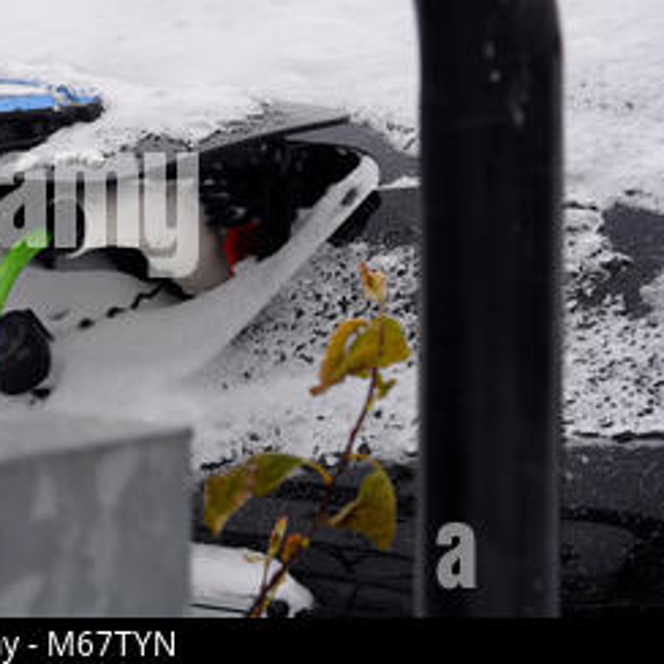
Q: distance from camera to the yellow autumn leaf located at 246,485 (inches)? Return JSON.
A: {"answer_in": 39.9}
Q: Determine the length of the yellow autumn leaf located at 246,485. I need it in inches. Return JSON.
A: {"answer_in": 1.8}
